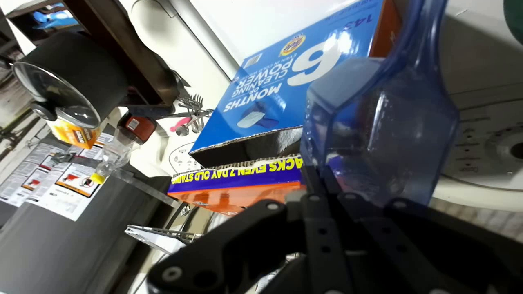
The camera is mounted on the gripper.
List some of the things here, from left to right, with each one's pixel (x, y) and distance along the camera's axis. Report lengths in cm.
gray metal appliance: [42, 251], 107.3 cm
black cooking pot: [70, 77], 57.0 cm
glass pot lid: [72, 106], 64.8 cm
clear plastic bottle: [116, 153], 87.5 cm
blue detergent box: [267, 95], 42.4 cm

